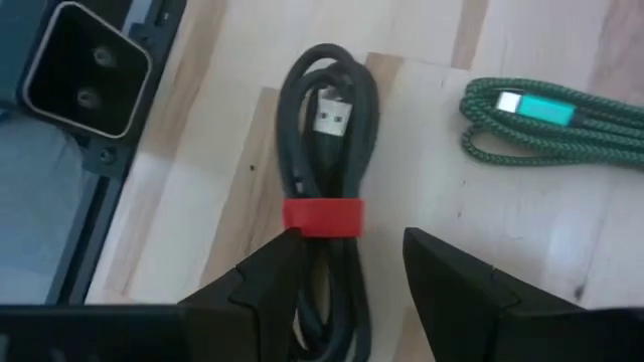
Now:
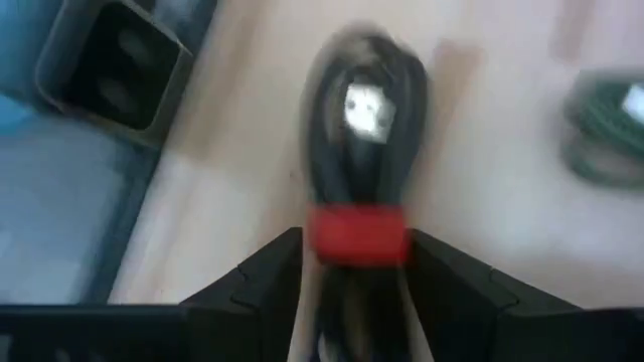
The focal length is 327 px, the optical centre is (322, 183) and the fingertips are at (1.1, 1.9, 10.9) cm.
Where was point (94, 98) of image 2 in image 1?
[72, 106]
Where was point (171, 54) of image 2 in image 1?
[141, 65]
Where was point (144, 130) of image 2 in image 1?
[120, 135]
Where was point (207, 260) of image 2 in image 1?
[178, 250]
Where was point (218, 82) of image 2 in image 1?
[185, 87]
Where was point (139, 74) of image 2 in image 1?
[112, 84]
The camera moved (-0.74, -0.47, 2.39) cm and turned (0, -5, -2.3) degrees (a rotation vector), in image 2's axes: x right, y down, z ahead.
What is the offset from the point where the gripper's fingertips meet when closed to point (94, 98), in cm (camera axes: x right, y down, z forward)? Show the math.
Match in image 1: (72, 106)
Lens distortion: small
Without the rotation = (72, 106) rotated by (0, 5, 2.3) degrees = (117, 102)
Shift in x = 117 - 94 = 23 px
Pixels from centre = 117 - 322 = -205 px
Depth = (focal length * move right - pixels from centre * move ahead) / shift = (327 * (-0.74) - (-205) * 2.39) / 23 = (-241.98 - (-489.95)) / 23 = 247.97 / 23 = 10.8 cm
Right of the camera: about -7.7 cm
Down from the camera: about -2.9 cm
From the fingertips = (right, down, depth) - fingertips = (-7.7, -2.9, 10.8) - (1.1, 1.9, 10.9) = (-8.8, -4.8, -0.1) cm
Is that point where the fingertips would close? no
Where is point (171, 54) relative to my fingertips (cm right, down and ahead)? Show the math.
Match in image 1: (141, 65)
Lens distortion: small, but there's too little parallax to triangulate reliably
Estimated depth: about 13.0 cm
Right of the camera = (x - centre x) * depth / focal length = (171 - 322) * 13.0 / 327 = -6.0 cm
Down from the camera = (y - centre y) * depth / focal length = (54 - 183) * 13.0 / 327 = -5.1 cm
From the fingertips = (right, down, depth) - fingertips = (-6.0, -5.1, 13.0) - (1.1, 1.9, 10.9) = (-7.1, -7.0, 2.1) cm
Is that point where the fingertips would close? no
